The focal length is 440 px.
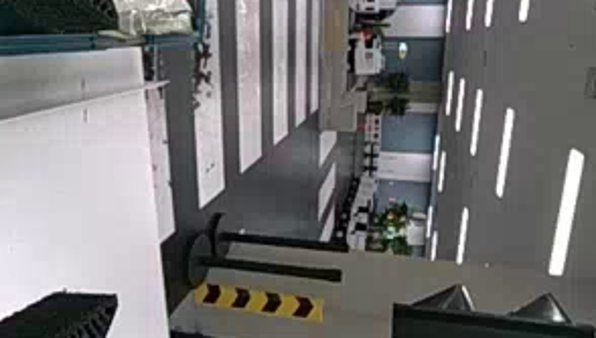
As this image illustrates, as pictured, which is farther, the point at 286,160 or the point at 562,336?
the point at 286,160

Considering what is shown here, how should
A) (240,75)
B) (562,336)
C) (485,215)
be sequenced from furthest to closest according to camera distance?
1. (485,215)
2. (240,75)
3. (562,336)

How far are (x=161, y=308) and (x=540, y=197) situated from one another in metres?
4.863

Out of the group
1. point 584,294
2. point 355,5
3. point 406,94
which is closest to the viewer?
point 584,294

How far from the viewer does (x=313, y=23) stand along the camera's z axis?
5.712m

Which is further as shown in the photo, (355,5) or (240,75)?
(355,5)

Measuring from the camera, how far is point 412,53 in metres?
13.287

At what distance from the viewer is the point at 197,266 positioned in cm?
264.9

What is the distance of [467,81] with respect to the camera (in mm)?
9598

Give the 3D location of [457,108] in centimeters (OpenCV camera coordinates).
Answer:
(388.3, -149.6, 1085.0)

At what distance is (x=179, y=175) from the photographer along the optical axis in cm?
240.8

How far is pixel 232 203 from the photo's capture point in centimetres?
326.5

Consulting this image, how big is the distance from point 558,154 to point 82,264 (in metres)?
4.693

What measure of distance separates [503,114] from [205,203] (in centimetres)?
528.4

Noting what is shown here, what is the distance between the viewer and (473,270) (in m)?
2.993

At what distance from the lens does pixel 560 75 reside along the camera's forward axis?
437.4 centimetres

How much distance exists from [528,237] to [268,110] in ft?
10.819

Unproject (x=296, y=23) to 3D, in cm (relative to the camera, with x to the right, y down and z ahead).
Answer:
(-1.5, -162.7, 486.2)

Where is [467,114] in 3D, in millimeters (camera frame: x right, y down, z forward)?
(3608, -1176, 9480)

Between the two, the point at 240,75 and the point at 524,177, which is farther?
the point at 524,177

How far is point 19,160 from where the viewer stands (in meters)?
0.446

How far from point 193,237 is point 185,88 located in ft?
2.954

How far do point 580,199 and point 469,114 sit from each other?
569.2 centimetres
